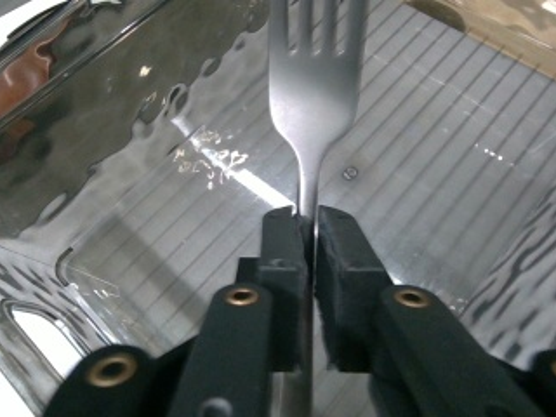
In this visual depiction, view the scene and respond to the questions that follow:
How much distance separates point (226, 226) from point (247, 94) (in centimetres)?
7.4

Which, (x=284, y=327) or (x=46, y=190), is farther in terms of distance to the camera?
(x=46, y=190)

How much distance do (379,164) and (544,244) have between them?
7.5 cm

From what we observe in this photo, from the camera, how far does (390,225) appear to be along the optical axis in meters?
0.175

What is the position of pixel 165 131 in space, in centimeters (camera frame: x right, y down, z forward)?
(-5.3, -3.6, 17.6)

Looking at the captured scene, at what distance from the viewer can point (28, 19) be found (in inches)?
8.15

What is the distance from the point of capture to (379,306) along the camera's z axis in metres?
0.070

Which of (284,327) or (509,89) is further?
(509,89)

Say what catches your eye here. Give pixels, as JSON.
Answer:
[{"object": "metal fork", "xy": [313, 89]}]

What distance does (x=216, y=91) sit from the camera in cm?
18.6

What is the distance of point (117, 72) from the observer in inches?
5.25

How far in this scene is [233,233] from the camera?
17.6cm

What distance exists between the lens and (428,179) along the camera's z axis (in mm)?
182

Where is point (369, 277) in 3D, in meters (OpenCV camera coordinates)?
(0.018, 0.014, 0.075)

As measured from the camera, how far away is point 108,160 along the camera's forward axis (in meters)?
0.160

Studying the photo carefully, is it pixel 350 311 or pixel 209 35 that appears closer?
pixel 350 311

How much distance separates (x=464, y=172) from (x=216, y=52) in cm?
12.9

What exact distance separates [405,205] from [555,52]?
0.380ft
